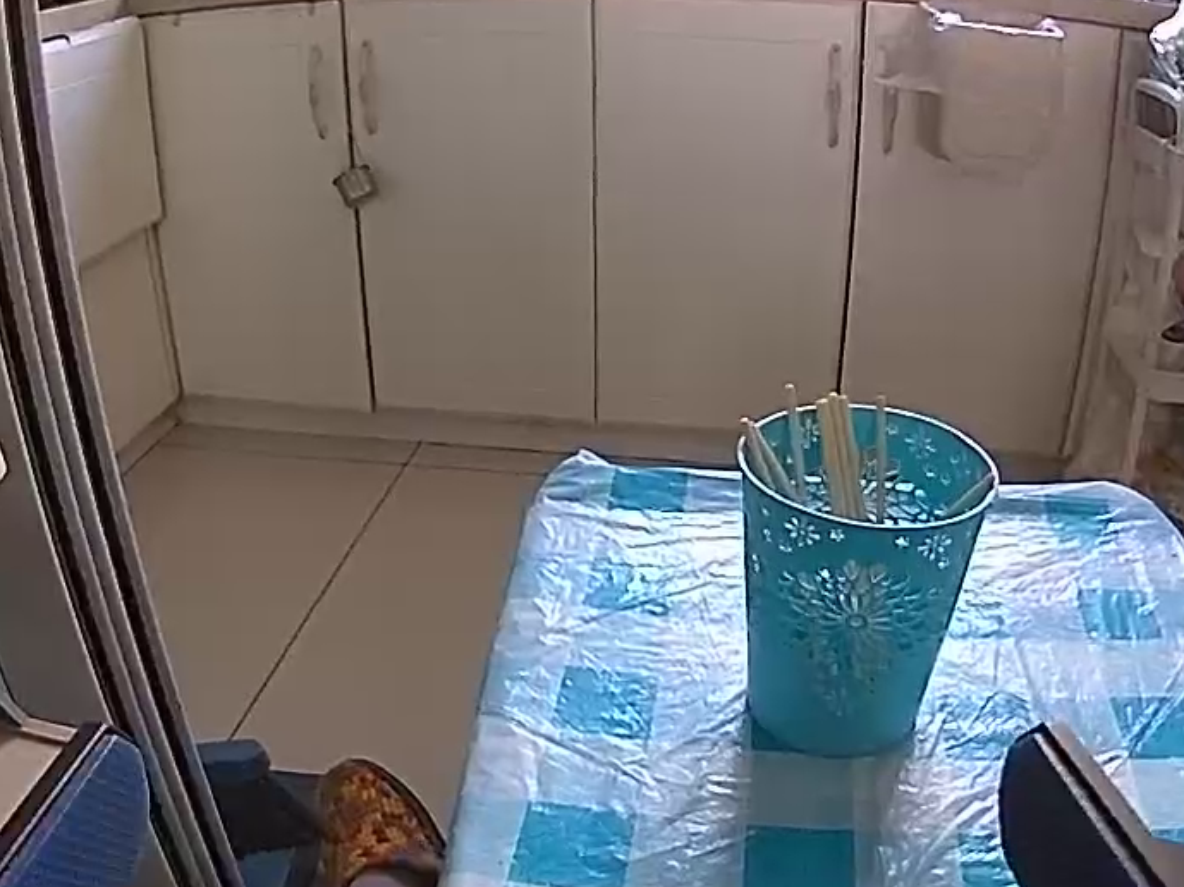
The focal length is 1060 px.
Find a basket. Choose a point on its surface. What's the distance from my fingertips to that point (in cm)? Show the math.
Where the fingertips would meet: at (560, 711), depth ≈ 13.1 cm
Basket: at (846, 602), depth ≈ 49.1 cm
Ahead = object depth − fingertip depth = 49.1 − 13.1 = 36.0 cm
Right of the fingertips ≈ 13.6 cm
Down from the fingertips ≈ 4.5 cm
Total distance = √(ahead² + right² + down²) = √(36.0² + 13.6² + 4.5²) = 38.7 cm
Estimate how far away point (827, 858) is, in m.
0.483
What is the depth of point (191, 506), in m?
1.604
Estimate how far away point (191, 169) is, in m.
1.585
